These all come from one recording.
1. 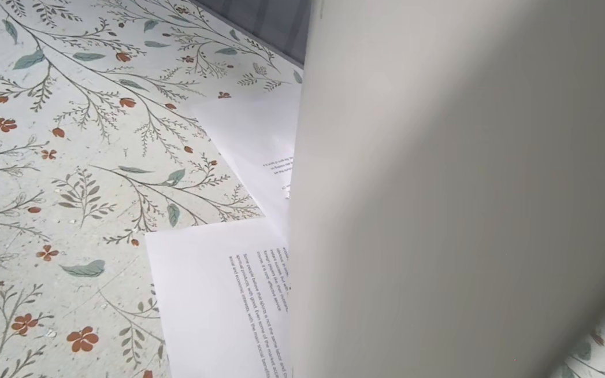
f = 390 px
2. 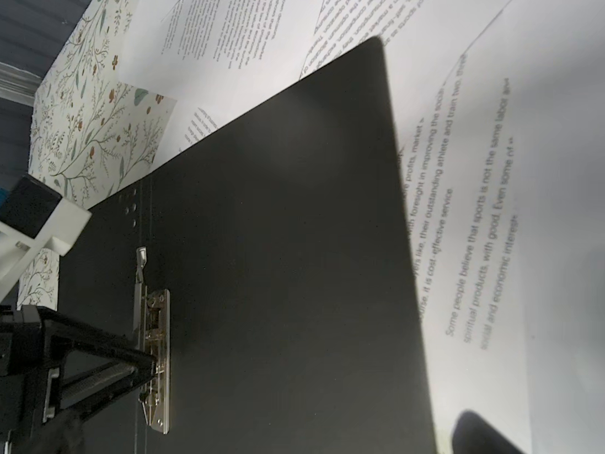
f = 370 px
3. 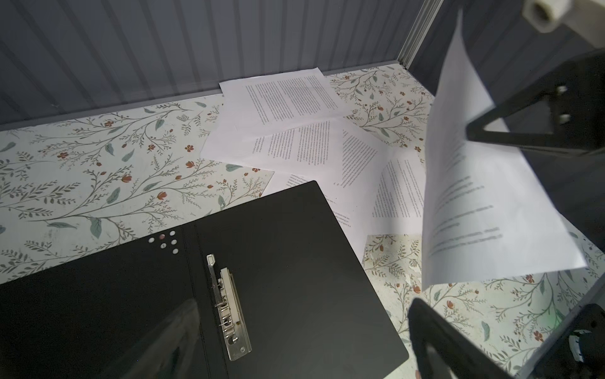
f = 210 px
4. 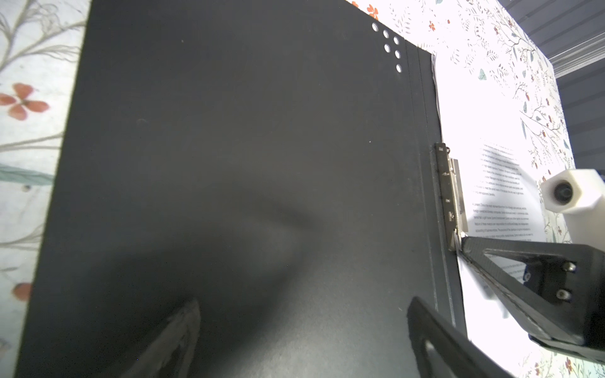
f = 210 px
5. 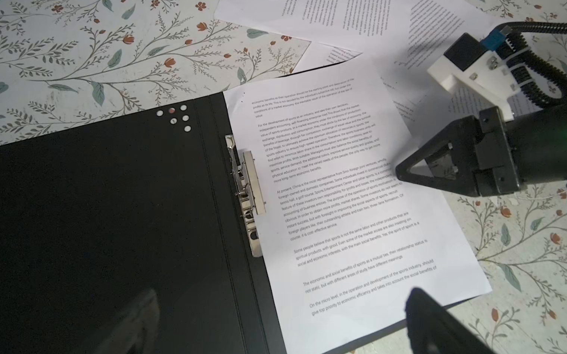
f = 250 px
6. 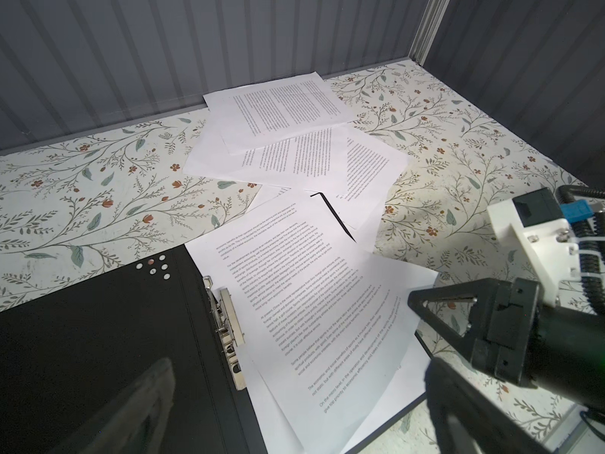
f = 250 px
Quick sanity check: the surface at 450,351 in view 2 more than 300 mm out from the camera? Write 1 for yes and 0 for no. 0
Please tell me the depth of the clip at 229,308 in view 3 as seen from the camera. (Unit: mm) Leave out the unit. 286
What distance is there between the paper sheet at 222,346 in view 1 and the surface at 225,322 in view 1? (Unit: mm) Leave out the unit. 17
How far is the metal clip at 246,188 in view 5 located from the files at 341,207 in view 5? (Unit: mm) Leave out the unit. 111
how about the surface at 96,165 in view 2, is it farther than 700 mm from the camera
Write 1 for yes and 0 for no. 0
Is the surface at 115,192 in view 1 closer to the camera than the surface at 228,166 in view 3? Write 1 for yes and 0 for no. 1
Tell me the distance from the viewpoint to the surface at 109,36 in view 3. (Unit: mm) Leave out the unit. 402
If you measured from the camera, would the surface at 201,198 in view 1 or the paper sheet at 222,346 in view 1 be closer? paper sheet at 222,346 in view 1
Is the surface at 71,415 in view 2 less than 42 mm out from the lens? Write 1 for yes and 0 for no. 0
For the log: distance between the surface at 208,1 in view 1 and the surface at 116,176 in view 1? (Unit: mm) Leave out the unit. 391
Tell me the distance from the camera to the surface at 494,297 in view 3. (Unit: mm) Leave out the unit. 366
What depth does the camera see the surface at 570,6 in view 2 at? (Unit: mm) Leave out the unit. 140
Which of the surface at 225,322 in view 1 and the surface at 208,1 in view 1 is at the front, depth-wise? surface at 225,322 in view 1
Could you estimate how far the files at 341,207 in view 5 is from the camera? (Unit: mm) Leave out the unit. 294
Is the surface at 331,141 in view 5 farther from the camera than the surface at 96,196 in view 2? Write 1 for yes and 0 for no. 0
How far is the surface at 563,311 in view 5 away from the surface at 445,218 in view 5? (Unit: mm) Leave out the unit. 140
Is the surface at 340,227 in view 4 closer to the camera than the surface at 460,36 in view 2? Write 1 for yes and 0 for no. 1
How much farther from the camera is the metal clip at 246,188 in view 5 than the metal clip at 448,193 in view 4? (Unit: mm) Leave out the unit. 86
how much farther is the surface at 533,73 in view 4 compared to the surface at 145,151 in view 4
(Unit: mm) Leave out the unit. 338
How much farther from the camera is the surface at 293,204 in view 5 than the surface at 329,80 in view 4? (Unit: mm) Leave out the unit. 129
